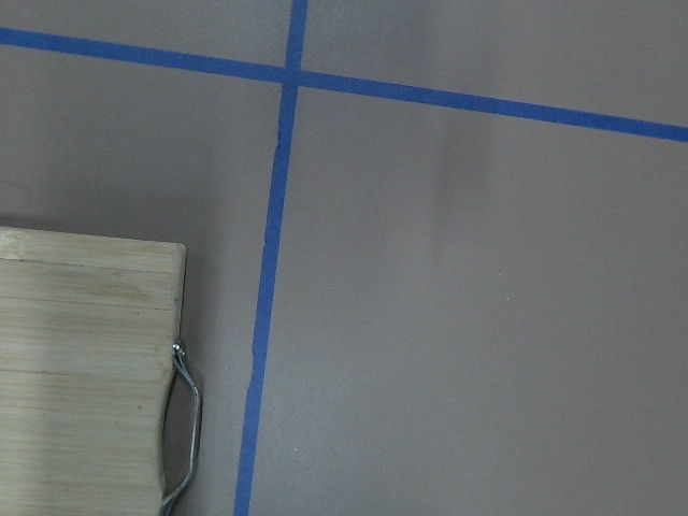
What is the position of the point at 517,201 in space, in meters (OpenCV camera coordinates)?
(0.120, -0.038, 0.347)

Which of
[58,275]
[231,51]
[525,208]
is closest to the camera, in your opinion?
[58,275]

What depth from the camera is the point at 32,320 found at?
30.3 centimetres

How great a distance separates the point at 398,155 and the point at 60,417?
0.273 metres

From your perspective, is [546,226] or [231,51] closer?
[231,51]

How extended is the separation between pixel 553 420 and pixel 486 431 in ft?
0.164

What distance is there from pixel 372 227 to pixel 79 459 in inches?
9.39

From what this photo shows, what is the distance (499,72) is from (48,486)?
1.308 feet

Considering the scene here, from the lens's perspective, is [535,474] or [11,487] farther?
[535,474]

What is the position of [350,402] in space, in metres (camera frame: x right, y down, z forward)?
(0.004, 0.101, 0.344)

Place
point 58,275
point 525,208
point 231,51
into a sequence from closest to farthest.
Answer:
point 58,275
point 231,51
point 525,208

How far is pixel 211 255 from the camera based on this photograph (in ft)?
1.080

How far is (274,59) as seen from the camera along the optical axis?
326mm

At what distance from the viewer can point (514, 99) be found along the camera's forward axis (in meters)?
0.343

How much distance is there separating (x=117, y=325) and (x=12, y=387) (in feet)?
0.243

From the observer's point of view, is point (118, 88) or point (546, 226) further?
point (546, 226)

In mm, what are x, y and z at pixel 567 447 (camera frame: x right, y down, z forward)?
(161, 139, 361)

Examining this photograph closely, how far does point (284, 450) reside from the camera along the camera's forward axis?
0.341 m

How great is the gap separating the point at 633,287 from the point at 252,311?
0.895 ft

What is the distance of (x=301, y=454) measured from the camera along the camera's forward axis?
0.343 m

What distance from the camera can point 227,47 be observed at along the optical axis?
32.3cm

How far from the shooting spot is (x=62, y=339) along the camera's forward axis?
0.305 meters

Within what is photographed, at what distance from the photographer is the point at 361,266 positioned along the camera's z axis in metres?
0.340
